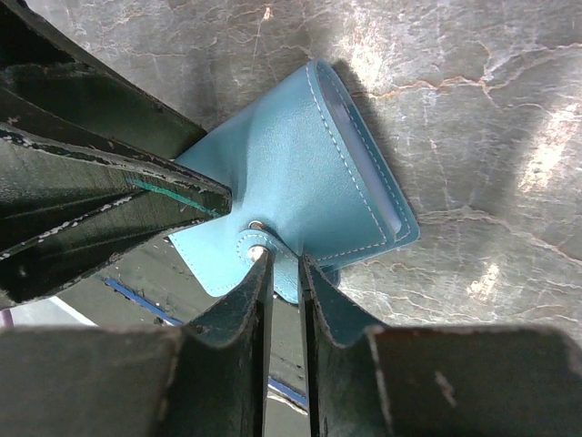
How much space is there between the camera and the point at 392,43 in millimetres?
122

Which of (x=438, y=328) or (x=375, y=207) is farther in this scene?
(x=375, y=207)

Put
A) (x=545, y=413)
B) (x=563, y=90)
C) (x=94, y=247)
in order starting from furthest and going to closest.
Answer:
(x=94, y=247), (x=563, y=90), (x=545, y=413)

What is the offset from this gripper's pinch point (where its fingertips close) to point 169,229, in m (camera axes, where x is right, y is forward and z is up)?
(-0.044, -0.011, 0.014)

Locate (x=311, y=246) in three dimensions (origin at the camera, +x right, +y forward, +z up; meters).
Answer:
(0.009, 0.143, -0.011)

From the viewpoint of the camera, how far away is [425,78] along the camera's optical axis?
0.121m

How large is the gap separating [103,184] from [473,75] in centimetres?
12.4

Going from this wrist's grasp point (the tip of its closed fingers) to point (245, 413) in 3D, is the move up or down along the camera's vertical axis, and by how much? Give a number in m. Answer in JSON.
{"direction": "down", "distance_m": 0.019}

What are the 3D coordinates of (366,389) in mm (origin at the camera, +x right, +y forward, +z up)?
(9, 40, -19)

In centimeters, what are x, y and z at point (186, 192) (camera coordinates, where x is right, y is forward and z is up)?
(-3.7, 12.9, 1.0)

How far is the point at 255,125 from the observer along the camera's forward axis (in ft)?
0.446

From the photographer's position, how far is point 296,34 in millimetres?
137

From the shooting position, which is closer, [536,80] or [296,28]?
[536,80]

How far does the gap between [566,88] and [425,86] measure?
0.040 meters

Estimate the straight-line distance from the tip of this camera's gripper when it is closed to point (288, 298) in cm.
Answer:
2.1

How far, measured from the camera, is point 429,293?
148 millimetres

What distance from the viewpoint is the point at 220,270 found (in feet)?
0.568

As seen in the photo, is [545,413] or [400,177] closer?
[545,413]

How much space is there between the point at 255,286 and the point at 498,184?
0.293ft

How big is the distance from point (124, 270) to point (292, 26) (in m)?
0.198

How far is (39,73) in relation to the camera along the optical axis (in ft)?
0.412

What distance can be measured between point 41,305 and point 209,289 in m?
0.252

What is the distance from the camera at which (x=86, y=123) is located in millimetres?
143

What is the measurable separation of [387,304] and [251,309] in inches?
3.50

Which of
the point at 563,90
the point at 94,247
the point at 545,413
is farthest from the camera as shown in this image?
the point at 94,247

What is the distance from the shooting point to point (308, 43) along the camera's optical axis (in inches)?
5.35

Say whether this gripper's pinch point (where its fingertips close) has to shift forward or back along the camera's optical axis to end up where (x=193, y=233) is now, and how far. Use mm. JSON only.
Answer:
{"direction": "forward", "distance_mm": 23}
